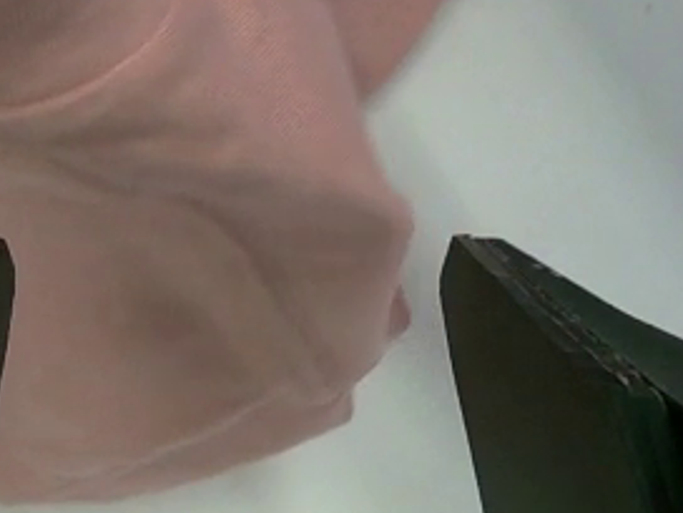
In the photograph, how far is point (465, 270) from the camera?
0.141 m

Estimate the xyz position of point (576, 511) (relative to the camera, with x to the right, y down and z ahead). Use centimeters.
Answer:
(2.2, 2.4, 10.2)

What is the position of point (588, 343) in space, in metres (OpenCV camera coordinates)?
(0.024, 0.008, 0.102)

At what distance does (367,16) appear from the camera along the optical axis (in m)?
0.359

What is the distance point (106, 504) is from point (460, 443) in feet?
0.419

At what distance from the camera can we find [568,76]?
0.414 meters

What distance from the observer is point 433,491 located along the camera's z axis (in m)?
0.367

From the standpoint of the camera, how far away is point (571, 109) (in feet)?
1.352

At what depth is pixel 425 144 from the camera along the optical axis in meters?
0.386

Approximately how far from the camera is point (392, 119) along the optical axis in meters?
0.383

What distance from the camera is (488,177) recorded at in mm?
393

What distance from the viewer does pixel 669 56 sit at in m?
0.434

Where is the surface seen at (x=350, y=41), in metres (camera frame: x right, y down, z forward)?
(0.003, -0.079, 0.358)
